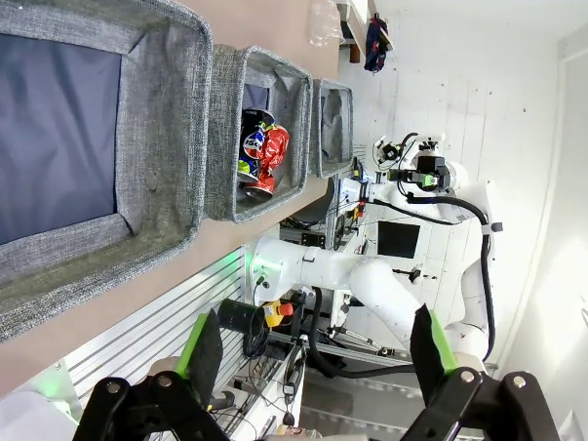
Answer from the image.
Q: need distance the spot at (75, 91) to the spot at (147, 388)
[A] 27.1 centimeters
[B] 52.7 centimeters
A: A
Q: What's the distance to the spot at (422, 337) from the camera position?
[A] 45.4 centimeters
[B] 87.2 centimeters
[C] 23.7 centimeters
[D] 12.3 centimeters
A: D
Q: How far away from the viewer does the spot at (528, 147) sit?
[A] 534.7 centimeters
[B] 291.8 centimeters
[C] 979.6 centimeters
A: B
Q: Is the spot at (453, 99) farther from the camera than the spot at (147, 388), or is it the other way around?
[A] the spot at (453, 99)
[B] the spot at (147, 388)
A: A
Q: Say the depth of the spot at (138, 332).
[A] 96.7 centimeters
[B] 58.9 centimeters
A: B
